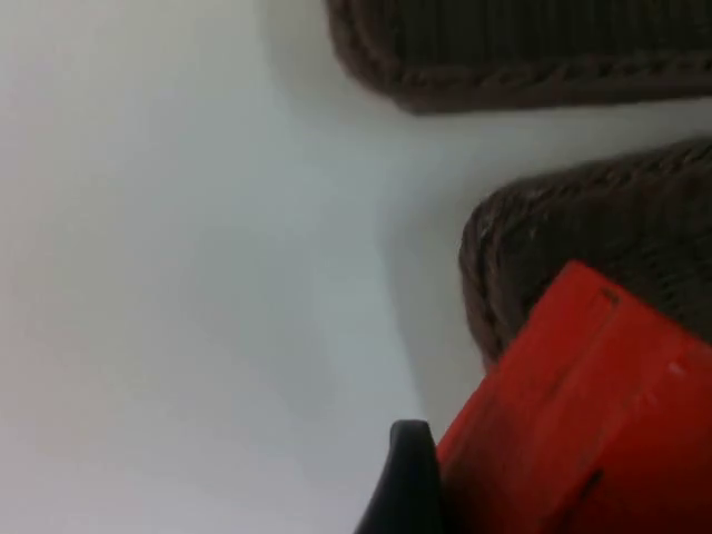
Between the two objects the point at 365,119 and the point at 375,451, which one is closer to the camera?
the point at 375,451

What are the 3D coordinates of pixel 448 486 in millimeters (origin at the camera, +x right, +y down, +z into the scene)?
(15, 34, 114)

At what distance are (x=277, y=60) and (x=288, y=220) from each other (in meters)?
0.089

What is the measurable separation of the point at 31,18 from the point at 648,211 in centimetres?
32.7

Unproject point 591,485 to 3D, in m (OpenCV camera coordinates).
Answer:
(0.028, 0.025, 0.085)

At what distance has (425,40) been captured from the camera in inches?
13.51

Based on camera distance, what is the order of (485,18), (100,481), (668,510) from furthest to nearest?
(485,18)
(100,481)
(668,510)

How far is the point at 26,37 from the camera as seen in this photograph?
359 millimetres

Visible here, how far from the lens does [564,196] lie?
29.1 cm

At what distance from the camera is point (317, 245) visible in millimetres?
344

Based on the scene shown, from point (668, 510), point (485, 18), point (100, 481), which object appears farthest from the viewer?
point (485, 18)

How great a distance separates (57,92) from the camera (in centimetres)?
35.4

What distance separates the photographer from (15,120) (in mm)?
349

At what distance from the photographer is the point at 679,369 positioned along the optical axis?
82mm

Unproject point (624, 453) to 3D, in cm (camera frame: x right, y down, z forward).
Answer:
(3.2, 2.1, 8.4)

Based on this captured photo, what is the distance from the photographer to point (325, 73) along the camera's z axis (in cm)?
36.4

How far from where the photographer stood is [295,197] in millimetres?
348

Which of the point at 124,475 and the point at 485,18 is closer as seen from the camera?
the point at 124,475

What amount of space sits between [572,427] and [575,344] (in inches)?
0.65

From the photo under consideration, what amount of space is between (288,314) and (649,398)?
0.263 m

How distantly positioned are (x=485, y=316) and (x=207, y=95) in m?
0.190

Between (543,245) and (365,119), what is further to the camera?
(365,119)

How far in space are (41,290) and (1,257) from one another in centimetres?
2.6
